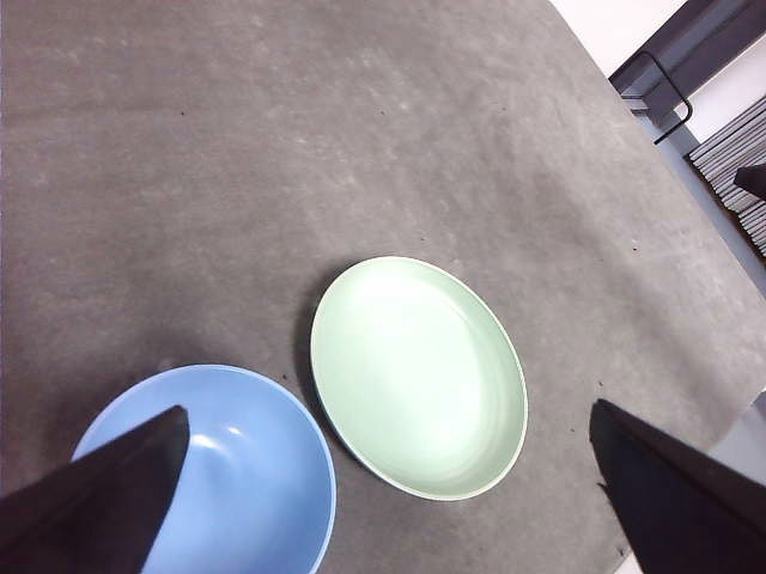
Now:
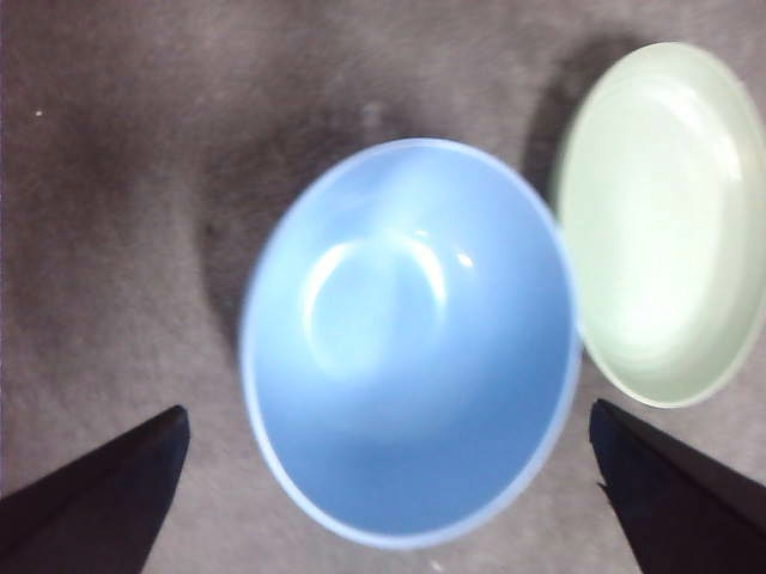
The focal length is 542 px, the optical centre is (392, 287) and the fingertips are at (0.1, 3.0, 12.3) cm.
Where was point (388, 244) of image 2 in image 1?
[189, 443]
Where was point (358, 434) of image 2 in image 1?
out of view
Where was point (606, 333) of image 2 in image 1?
[406, 460]
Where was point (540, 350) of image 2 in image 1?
[311, 493]
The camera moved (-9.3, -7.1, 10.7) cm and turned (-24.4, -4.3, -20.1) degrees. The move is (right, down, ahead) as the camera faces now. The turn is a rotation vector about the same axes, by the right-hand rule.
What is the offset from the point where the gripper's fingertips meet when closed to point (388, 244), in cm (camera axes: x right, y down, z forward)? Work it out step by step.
In image 1: (189, 443)
Lens distortion: small
Corrected for the turn = (189, 443) rotated by (24.4, 4.3, 20.1) degrees = (235, 141)
Shift in x = 235 - 388 = -153 px
Pixels from centre = 235 - 392 = -157 px
Depth = (focal length * move right - pixels from centre * move ahead) / shift = (542 * (-9.3) - (-157) * 10.7) / (-153) = (-5040.6 - (-1679.9)) / (-153) = -3360.7 / (-153) = 22.0 cm
Right of the camera = (x - centre x) * depth / focal length = (388 - 392) * 22.0 / 542 = -0.2 cm
Down from the camera = (y - centre y) * depth / focal length = (244 - 287) * 22.0 / 542 = -1.7 cm
From the fingertips = (right, down, depth) - fingertips = (-0.2, -1.7, 22.0) - (0.1, 3.0, 12.3) = (-0.3, -4.7, 9.7) cm
Between the fingers? no
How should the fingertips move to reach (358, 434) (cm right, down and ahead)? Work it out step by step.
In image 1: out of view, so can't triangulate
Depth by eye ≈ 21.7 cm
Right of the camera = (x - centre x) * depth / focal length = (358 - 392) * 21.7 / 542 = -1.4 cm
Down from the camera = (y - centre y) * depth / focal length = (434 - 287) * 21.7 / 542 = 5.9 cm
From the fingertips = (right, down, depth) - fingertips = (-1.4, 5.9, 21.7) - (0.1, 3.0, 12.3) = (-1.5, 2.9, 9.4) cm
Between the fingers? no
